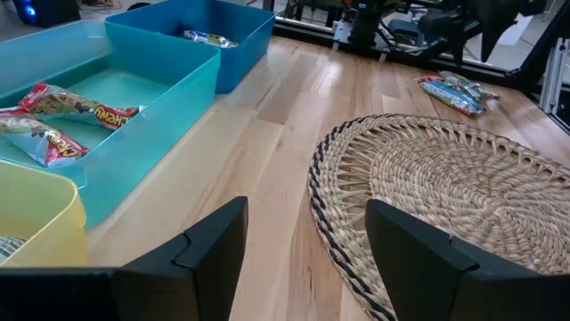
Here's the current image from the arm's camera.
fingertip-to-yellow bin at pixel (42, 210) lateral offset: Left 0.159 metres
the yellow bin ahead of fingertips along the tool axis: 0.056 metres
